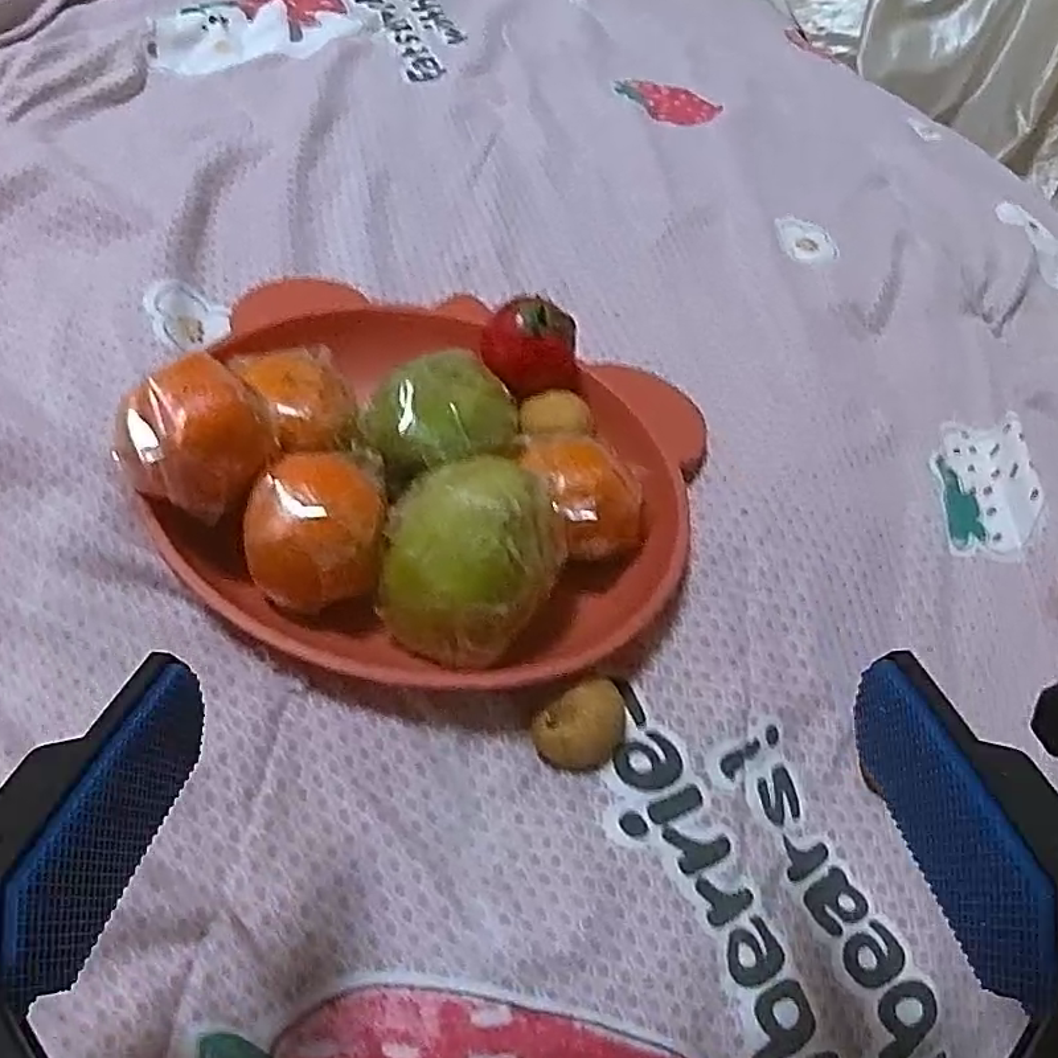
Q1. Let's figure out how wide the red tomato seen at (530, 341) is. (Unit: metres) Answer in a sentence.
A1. Side to side, the width of the red tomato seen at (530, 341) is about 0.029 m.

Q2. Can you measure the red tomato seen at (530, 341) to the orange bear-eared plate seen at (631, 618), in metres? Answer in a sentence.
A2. The orange bear-eared plate seen at (631, 618) lies at a distance from the red tomato seen at (530, 341) of about 0.086 m.

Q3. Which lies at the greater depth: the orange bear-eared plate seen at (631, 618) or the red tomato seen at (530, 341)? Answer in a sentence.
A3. Measured from the camera, the farther of the orange bear-eared plate seen at (631, 618) and the red tomato seen at (530, 341) is the red tomato.

